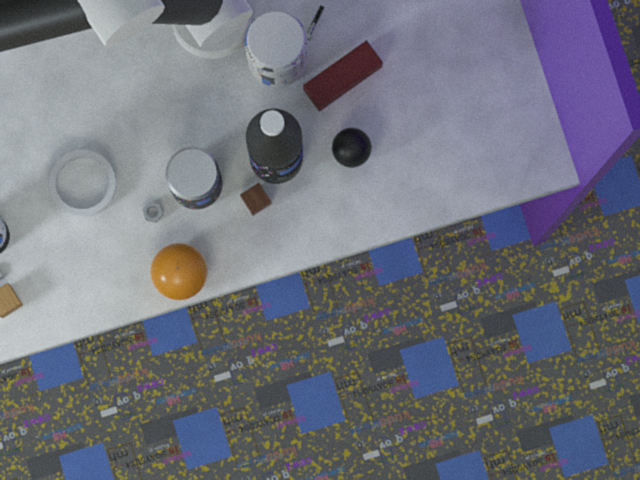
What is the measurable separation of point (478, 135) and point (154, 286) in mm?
507

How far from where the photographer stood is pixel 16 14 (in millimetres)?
2750

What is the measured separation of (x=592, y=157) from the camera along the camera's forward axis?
9.783ft

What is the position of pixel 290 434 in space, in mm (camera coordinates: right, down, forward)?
(-51, 334, 3825)

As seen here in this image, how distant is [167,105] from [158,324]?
30.05 inches

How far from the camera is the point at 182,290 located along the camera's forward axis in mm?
3071

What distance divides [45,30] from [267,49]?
1.295 ft

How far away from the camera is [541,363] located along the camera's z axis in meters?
3.84

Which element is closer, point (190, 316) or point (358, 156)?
point (358, 156)

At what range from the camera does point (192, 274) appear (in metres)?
3.07

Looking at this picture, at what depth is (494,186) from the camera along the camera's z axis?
315.2 cm

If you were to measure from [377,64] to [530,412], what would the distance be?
931 millimetres

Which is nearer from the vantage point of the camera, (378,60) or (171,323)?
(378,60)

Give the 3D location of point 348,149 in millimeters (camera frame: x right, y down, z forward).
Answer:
(40, -126, 3101)

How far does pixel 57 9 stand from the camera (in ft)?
8.93

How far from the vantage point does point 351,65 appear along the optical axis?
3.13m
